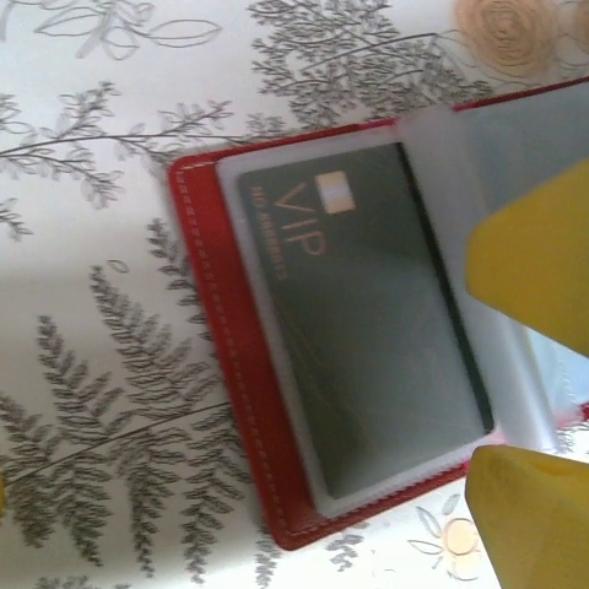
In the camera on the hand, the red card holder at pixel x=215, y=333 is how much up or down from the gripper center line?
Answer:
Looks like 10 millimetres up.
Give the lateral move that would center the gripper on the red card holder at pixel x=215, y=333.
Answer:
About 5 millimetres left.
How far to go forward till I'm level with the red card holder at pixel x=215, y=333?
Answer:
36 millimetres forward.
